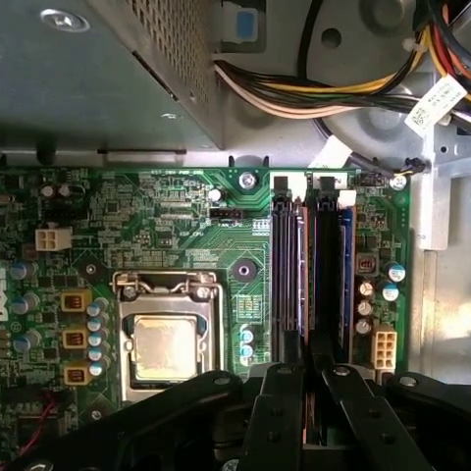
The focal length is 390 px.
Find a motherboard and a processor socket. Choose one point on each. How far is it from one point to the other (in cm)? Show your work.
Motherboard: pixel (119, 284), depth: about 18.7 cm
Processor socket: pixel (171, 333), depth: about 18.8 cm
Offset across the image: about 3.5 cm
Depth offset = 18.8 - 18.7 = 0.1 cm
Straight-line distance = sqrt(offset across the image^2 + depth offset^2) = sqrt(3.5^2 + 0.1^2) = 3.5 cm
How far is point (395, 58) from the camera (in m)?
0.192
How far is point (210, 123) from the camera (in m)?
0.154
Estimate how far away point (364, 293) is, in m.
0.179
